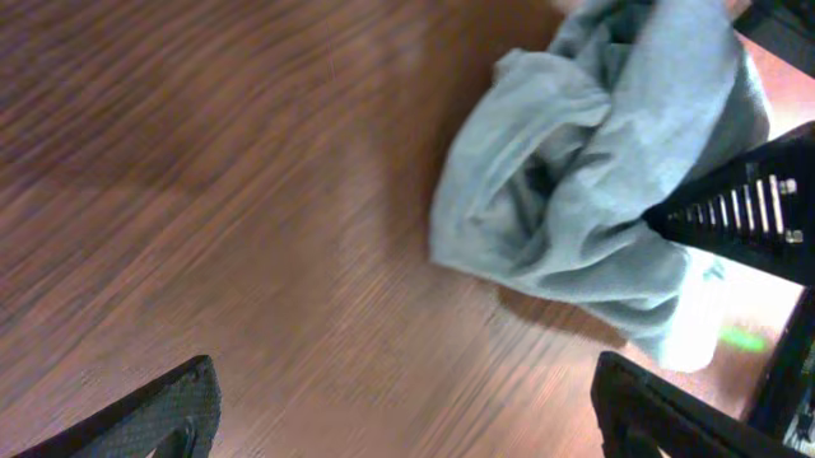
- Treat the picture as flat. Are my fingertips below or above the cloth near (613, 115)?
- below
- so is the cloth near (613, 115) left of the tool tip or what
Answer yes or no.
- no
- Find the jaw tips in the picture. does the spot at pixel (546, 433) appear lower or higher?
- lower
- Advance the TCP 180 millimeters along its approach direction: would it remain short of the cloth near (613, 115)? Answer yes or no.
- no
